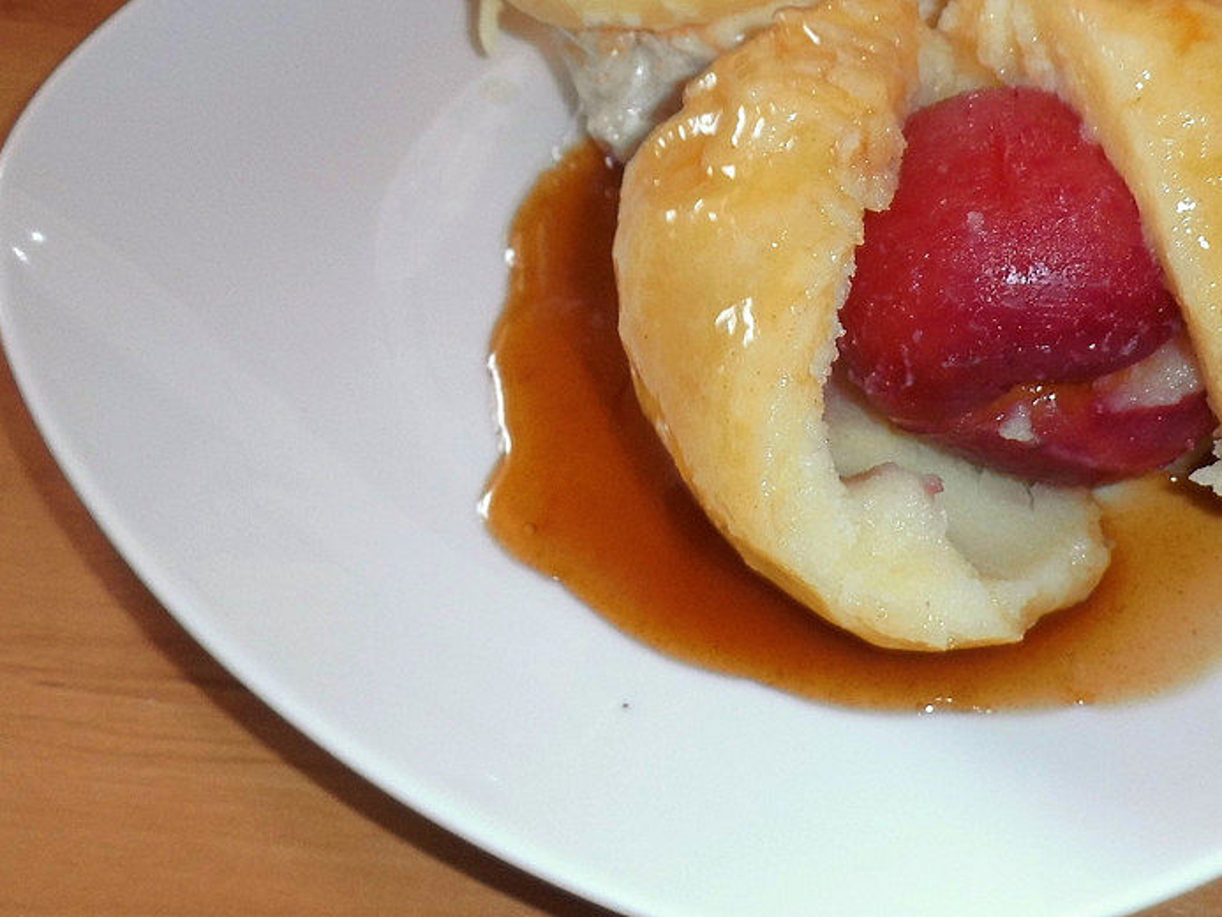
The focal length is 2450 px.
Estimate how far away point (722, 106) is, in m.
0.30
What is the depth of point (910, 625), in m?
0.29
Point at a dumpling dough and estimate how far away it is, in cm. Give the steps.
Position in the image: (778, 330)
Opposite edges: (720, 60), (921, 648)
Size in the image = sqrt((921 - 720)^2 + (648 - 60)^2) = 621 px
Actual size ≈ 7.4 cm
Distance from the camera = focal length * actual size / size in the image = 2450 * 7.4 / 621 = 29.2 cm
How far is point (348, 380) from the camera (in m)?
0.32
